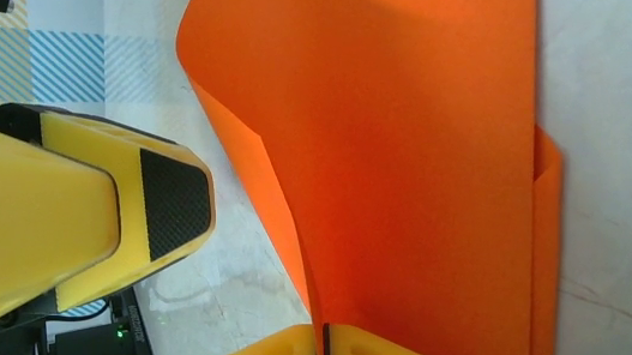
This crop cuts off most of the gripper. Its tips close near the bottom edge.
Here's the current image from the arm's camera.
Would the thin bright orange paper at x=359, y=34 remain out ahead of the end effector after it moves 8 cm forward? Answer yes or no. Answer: no
